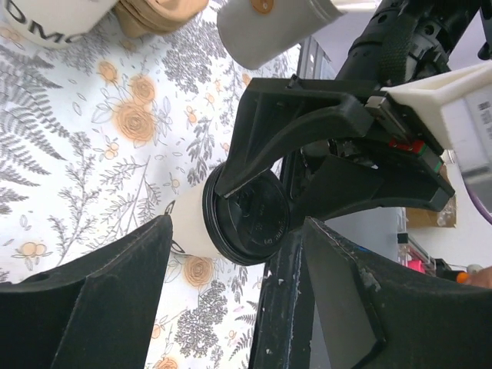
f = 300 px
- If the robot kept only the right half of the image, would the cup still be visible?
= no
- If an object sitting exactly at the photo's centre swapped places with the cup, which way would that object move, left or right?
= left
